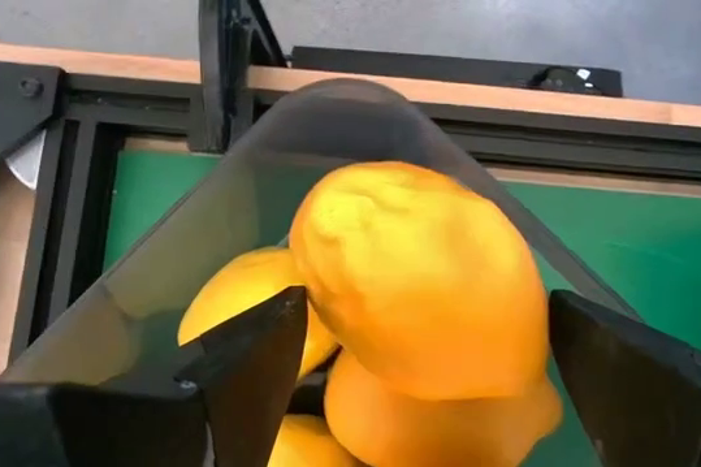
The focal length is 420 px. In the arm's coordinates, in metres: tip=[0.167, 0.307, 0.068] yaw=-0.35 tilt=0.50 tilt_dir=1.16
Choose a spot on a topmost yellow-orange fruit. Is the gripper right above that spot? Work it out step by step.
Topmost yellow-orange fruit: pixel (416, 281)
Spot straight below the gripper: (420, 311)
Error right in the picture ≈ -0.002 m
Error up in the picture ≈ 0.007 m
Picture right, in the arm's axes = (cos(yaw), sin(yaw)) = (cos(-0.35), sin(-0.35)) = (0.939, -0.343)
Picture up, in the arm's axes = (-sin(yaw), cos(yaw)) = (0.343, 0.939)
Move = error right · picture right + error up · picture up = -0.002 · (0.939, -0.343) + 0.007 · (0.343, 0.939) = (0.001, 0.007) m
New position = tip + move = (0.167, 0.307) + (0.001, 0.007) = (0.168, 0.314) m
Length of the move = √(0.001² + 0.007²) = 0.007 m
Lined up (within 0.02 m)? 0.007 < 0.02, so yes
